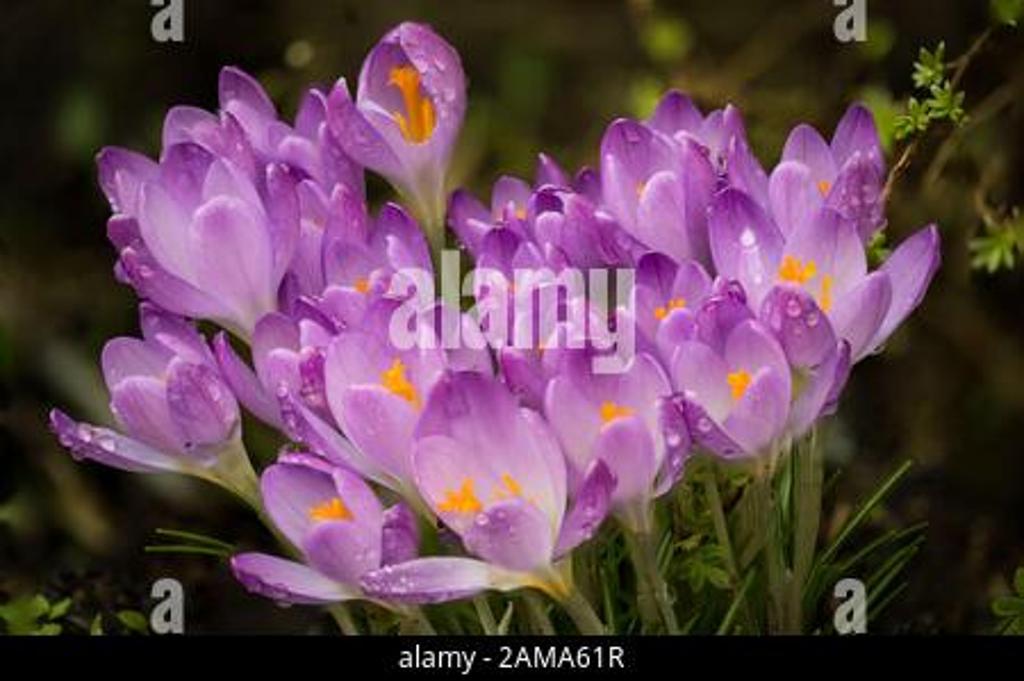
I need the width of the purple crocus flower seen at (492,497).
4.3 centimetres
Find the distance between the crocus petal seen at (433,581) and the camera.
60.4 centimetres
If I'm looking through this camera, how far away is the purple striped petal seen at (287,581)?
61.9 centimetres
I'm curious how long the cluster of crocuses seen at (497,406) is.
19.4 centimetres
